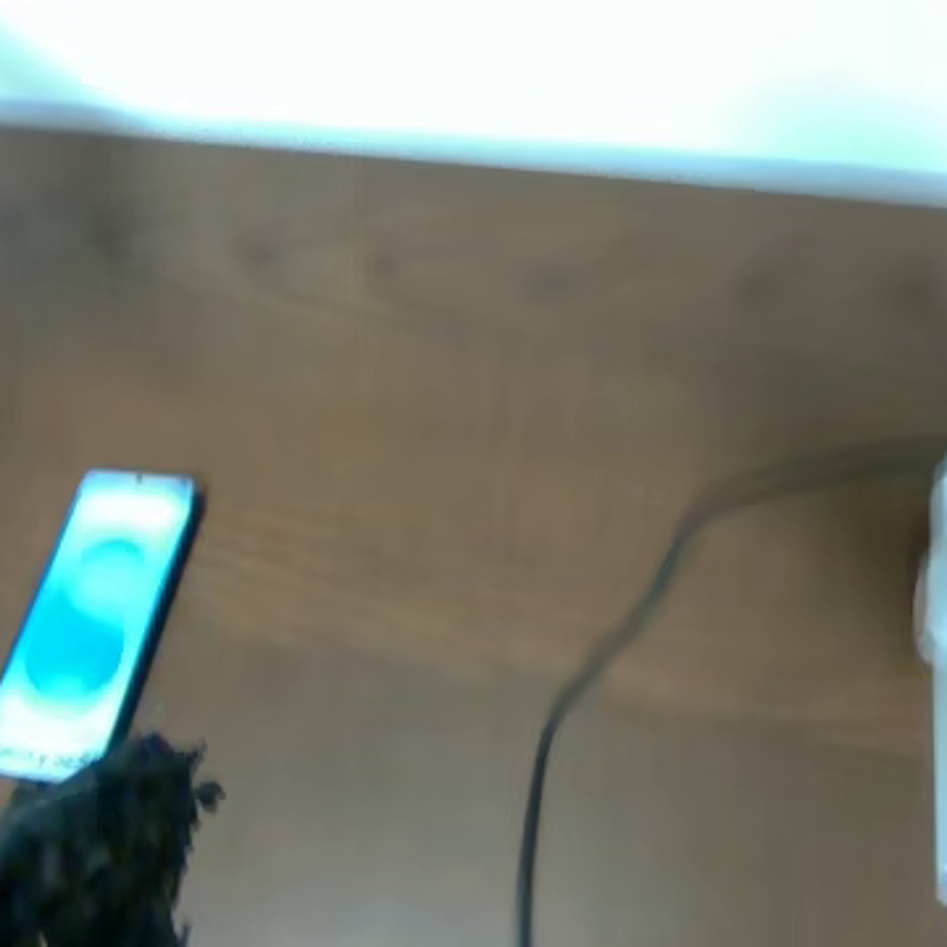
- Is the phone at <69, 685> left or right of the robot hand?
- Left
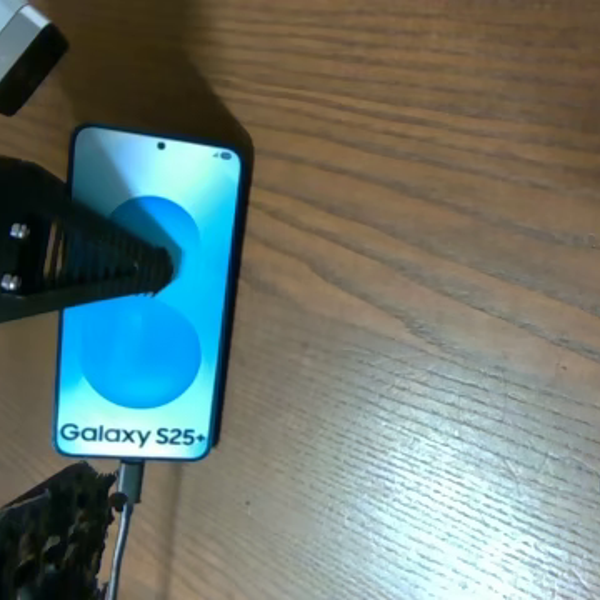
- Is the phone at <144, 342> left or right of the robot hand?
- Left
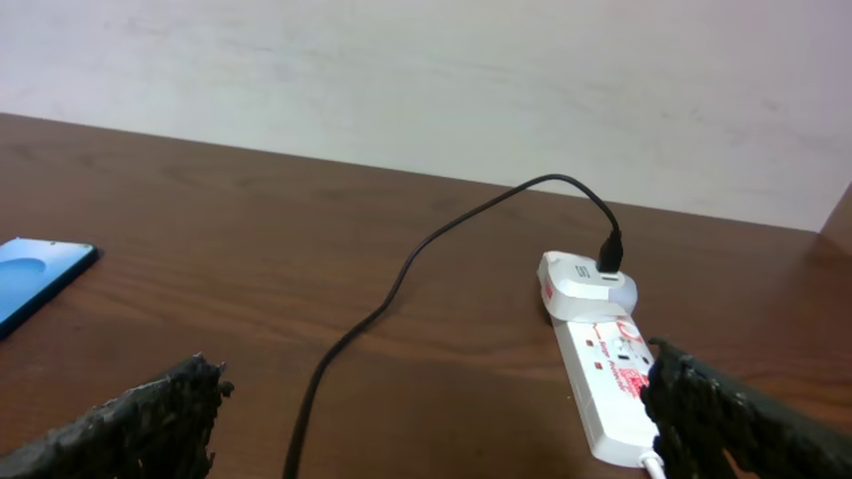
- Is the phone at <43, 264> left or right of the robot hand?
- Left
